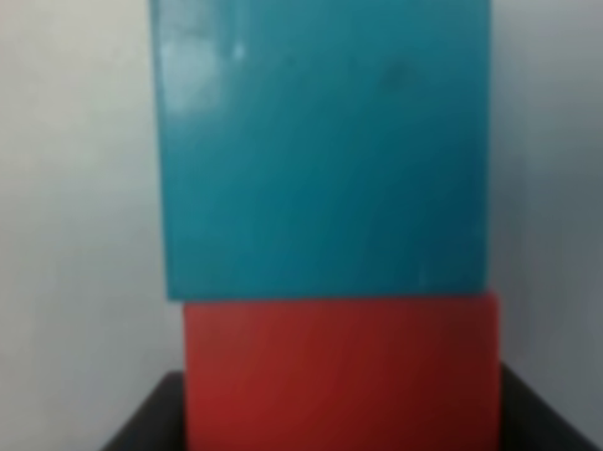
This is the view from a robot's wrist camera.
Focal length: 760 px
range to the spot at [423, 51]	93 mm
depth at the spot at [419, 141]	95 mm
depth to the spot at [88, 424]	111 mm
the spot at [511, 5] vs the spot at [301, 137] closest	The spot at [301, 137]
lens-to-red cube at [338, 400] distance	103 mm
